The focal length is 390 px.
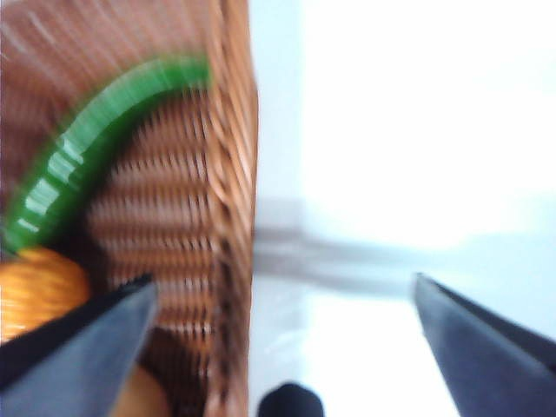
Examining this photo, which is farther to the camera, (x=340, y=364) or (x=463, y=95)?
(x=463, y=95)

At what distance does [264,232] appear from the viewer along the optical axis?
20.9cm

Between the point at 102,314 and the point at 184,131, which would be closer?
the point at 102,314

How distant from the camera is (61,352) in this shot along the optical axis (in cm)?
6.5

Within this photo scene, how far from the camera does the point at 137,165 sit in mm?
221

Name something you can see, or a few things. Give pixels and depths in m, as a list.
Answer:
- green cucumber (88, 148): 0.207 m
- corn (35, 291): 0.187 m

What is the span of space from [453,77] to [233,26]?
0.330 feet

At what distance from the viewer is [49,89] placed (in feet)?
0.792

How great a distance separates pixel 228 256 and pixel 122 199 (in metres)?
0.101

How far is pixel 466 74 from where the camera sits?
0.175 metres

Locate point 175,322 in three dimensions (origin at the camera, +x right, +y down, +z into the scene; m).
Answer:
(-0.059, 0.062, 0.209)

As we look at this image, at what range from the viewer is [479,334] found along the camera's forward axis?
3.14 inches

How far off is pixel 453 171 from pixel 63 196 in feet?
0.641

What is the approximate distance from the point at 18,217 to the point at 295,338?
156mm

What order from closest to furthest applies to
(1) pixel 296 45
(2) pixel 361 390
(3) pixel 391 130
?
1. (2) pixel 361 390
2. (3) pixel 391 130
3. (1) pixel 296 45

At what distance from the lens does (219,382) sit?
0.210 ft

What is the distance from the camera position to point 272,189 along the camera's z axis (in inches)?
8.23

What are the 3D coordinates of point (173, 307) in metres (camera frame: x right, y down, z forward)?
(-0.060, 0.054, 0.211)
